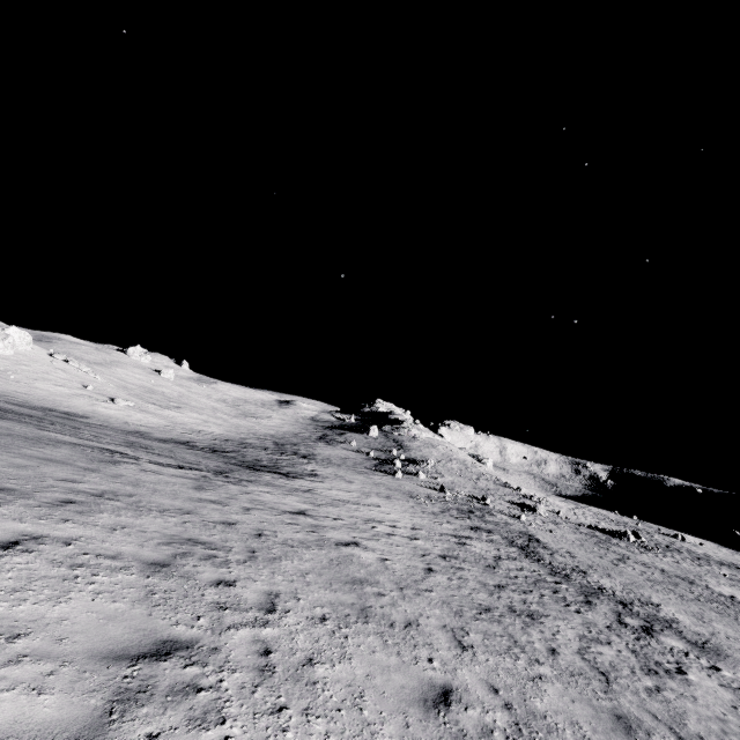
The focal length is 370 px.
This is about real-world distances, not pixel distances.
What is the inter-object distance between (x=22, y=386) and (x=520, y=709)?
44.0 meters

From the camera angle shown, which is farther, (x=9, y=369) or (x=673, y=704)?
(x=9, y=369)

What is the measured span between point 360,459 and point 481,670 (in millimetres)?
55961

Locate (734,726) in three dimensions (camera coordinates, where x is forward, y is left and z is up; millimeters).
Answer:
(8289, -8172, -7991)

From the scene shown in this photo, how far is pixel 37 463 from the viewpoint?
10.1m

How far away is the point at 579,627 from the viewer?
39.0 feet

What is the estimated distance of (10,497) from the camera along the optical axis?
716 cm

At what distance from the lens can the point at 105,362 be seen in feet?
233

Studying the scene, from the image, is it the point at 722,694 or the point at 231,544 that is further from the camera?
the point at 722,694

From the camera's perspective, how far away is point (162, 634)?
4.87 m

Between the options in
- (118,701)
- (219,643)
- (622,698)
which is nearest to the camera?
(118,701)

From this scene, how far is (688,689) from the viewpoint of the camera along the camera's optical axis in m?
9.58

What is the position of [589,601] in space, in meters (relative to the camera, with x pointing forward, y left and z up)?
(15.54, -9.20, -9.74)

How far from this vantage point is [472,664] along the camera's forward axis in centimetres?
711

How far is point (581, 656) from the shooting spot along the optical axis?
9.56m

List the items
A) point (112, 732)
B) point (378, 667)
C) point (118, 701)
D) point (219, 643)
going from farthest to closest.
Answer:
point (378, 667) → point (219, 643) → point (118, 701) → point (112, 732)

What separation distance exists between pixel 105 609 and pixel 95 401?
42882mm

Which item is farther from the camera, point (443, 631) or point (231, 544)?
point (231, 544)

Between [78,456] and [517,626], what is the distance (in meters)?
14.8

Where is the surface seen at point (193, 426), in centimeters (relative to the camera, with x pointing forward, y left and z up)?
(4812, 2293, -729)

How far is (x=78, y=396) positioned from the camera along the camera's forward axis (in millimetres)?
38562

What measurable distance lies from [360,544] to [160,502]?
6.82 meters

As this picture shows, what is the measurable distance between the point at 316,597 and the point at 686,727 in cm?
799
